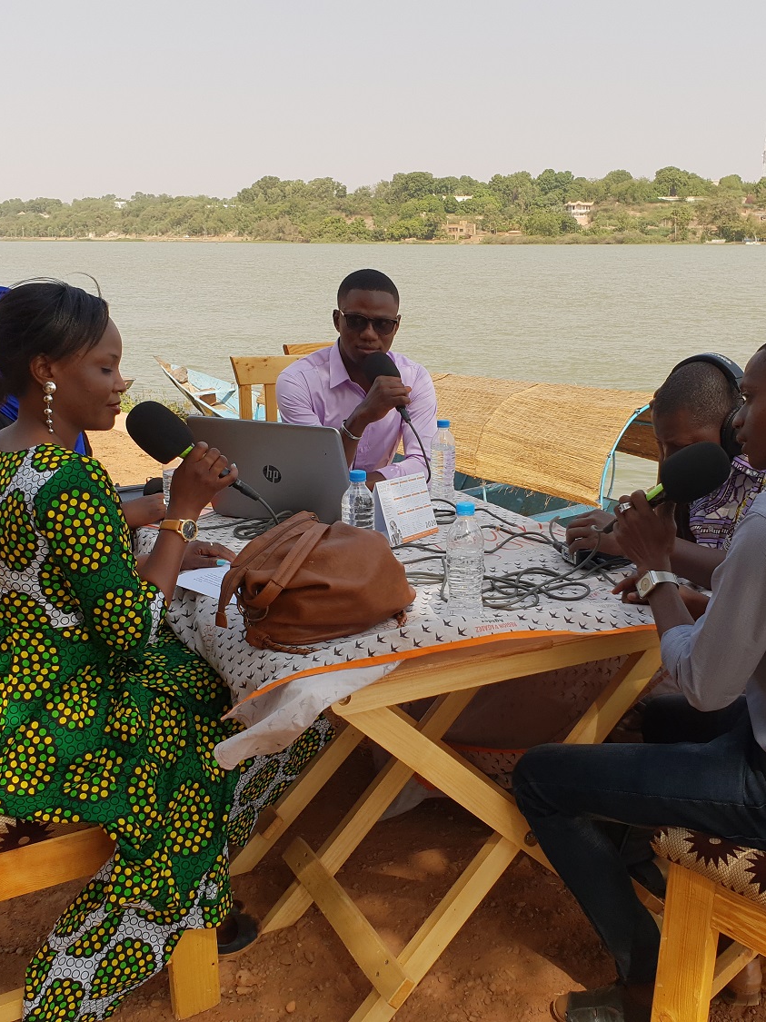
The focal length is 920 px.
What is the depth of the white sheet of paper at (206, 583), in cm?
214.6
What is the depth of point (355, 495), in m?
2.396
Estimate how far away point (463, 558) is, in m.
1.979
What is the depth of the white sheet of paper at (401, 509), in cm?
235.4
